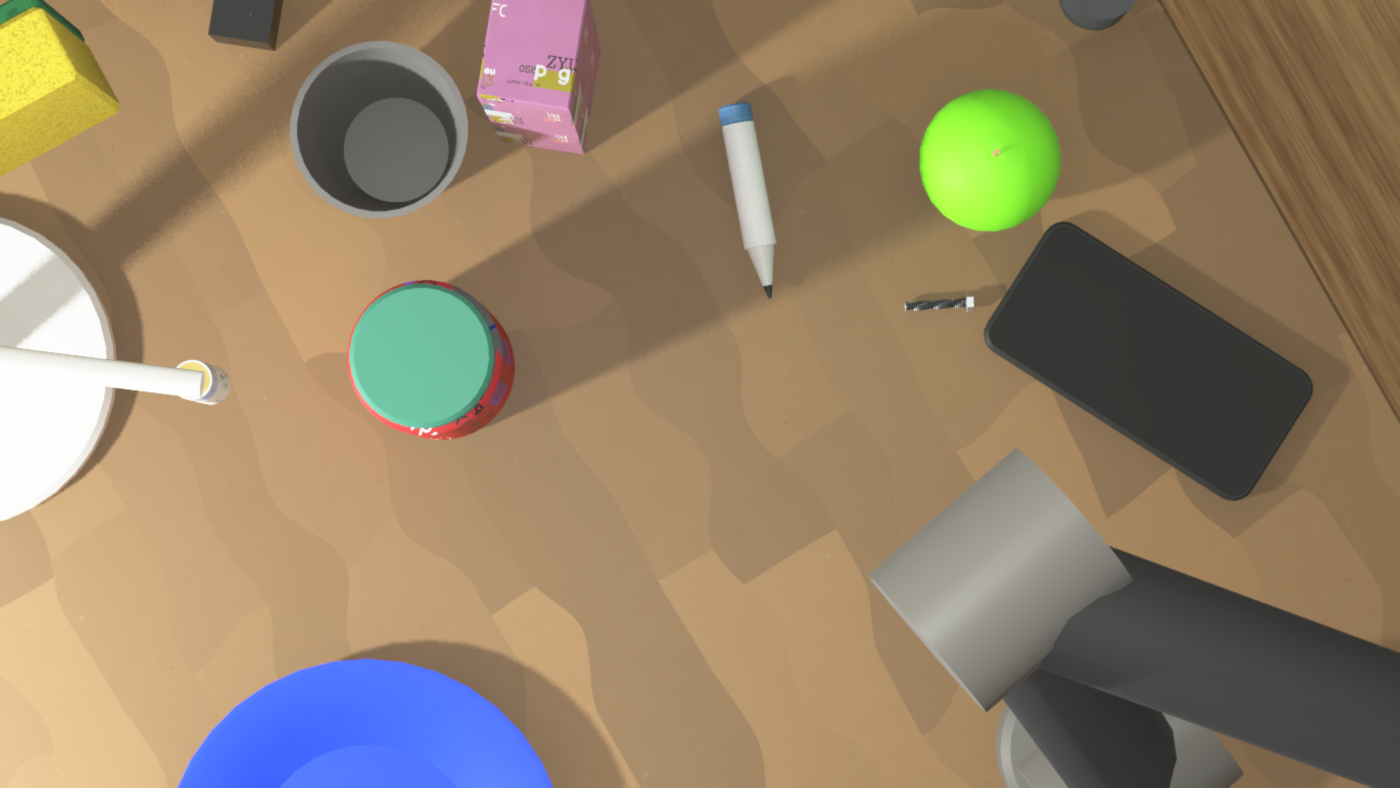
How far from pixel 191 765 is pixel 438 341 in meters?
0.244

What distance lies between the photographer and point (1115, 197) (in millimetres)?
1645

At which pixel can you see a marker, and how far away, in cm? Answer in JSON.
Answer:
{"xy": [749, 189], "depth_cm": 163.1}

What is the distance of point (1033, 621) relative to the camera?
4.040 feet

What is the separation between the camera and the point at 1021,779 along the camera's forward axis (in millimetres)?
1601

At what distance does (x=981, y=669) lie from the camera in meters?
1.231

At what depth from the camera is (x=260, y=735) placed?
1624 mm

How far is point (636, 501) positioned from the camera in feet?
5.383

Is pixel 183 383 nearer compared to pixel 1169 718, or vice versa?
pixel 183 383

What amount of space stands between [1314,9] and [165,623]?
38.82 inches

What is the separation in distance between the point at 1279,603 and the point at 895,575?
44.4 cm

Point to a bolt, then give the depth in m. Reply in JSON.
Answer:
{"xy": [943, 303], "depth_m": 1.638}

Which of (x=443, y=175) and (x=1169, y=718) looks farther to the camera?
(x=443, y=175)

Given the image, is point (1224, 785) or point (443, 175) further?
point (443, 175)

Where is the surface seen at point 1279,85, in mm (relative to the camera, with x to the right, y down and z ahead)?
(370, -197, 2306)

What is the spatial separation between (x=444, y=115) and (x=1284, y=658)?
0.529m

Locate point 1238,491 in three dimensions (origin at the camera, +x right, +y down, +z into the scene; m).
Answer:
(0.243, 0.044, 1.632)

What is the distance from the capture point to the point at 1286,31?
7.568 ft

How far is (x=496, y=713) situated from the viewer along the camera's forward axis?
5.309ft
